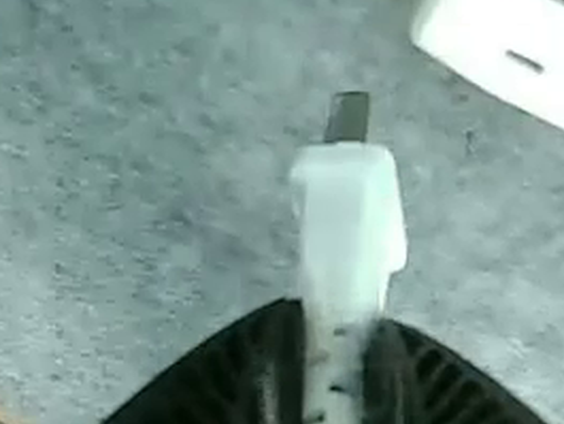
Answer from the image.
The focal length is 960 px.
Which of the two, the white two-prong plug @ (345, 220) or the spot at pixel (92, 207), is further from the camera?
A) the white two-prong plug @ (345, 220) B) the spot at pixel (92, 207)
B)
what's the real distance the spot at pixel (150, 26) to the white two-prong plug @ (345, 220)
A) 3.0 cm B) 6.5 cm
B)
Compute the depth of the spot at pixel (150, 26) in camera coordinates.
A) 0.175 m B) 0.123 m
A)
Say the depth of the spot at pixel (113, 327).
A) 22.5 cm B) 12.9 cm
A)
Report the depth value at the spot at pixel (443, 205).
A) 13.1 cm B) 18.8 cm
B)
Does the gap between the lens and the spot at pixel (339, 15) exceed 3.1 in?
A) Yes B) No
A)
